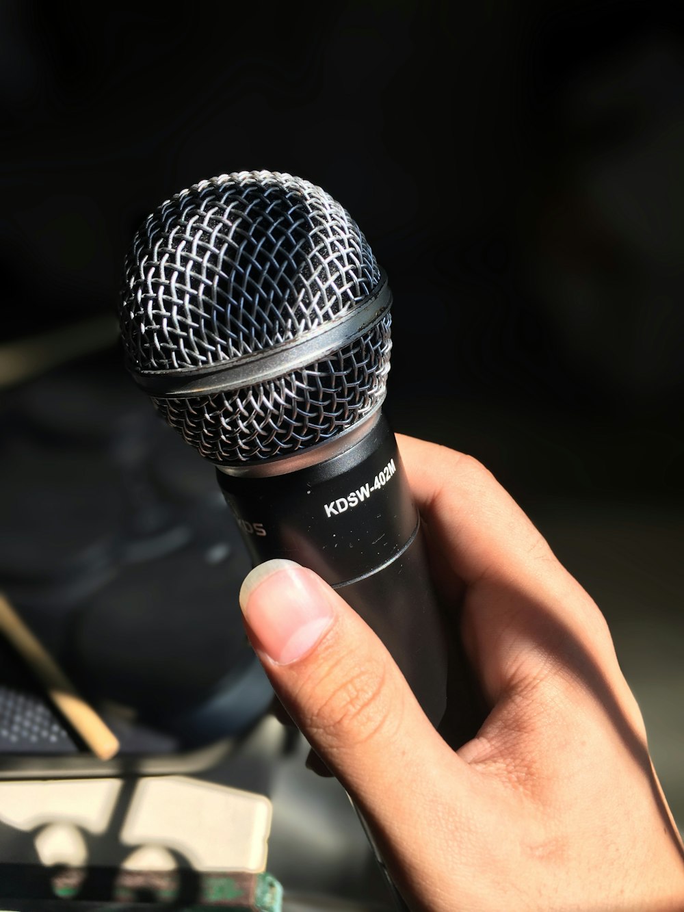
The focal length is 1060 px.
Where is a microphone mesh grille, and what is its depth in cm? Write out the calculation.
Pixel: (254, 306)
Endpoints: (210, 180), (300, 448)
Size in pixels = √((300 − 210)² + (448 − 180)²) = 283 px
True size ≈ 5.5 cm
Depth = focal length × true size ÷ size in pixels = 1060 × 5.5 ÷ 283 = 20.6 cm
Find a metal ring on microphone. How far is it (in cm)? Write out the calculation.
Pixel: (270, 356)
Endpoints: (153, 396), (390, 304)
Size in pixels = √((390 − 153)² + (396 − 304)²) = 254 px
True size ≈ 4.8 cm
Depth = focal length × true size ÷ size in pixels = 1060 × 4.8 ÷ 254 = 20.0 cm
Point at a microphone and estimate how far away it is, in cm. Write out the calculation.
Pixel: (288, 394)
Endpoints: (197, 184), (439, 722)
Size in pixels = √((439 − 197)² + (722 − 184)²) = 590 px
True size ≈ 11.6 cm
Depth = focal length × true size ÷ size in pixels = 1060 × 11.6 ÷ 590 = 20.8 cm
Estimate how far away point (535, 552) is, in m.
0.301
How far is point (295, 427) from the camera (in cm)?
21.0
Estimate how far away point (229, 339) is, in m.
0.200
